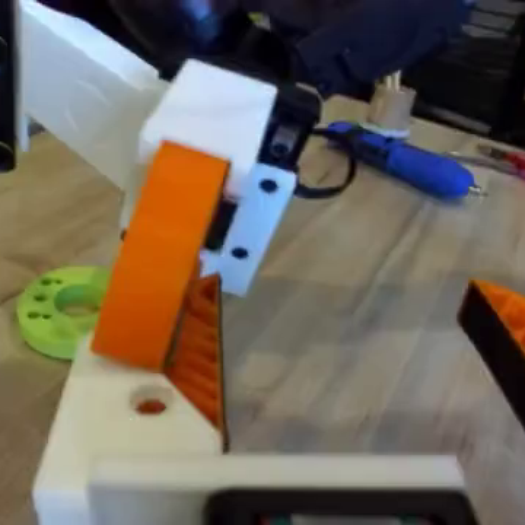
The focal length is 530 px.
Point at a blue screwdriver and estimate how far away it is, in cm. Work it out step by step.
Location: (422, 168)
Opposite edges: (350, 143), (481, 192)
Apparent size = √((481 − 350)² + (192 − 143)²) = 140 px
Actual size ≈ 17.8 cm
Distance = focal length × actual size / apparent size = 530 × 17.8 / 140 = 67.4 cm
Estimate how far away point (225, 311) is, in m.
0.434
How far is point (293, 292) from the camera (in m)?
0.467
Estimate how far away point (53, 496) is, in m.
0.090
